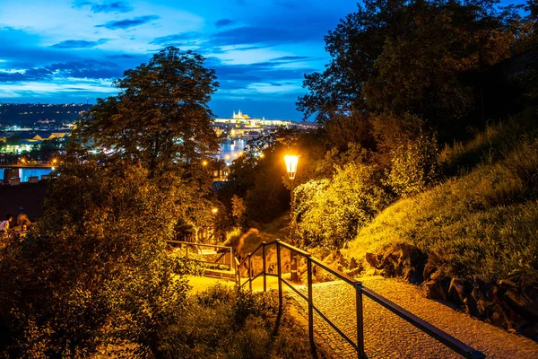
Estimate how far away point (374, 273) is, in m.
7.051
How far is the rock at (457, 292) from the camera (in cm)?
510.5
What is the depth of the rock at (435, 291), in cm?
539.8
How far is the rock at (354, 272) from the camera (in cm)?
749.2
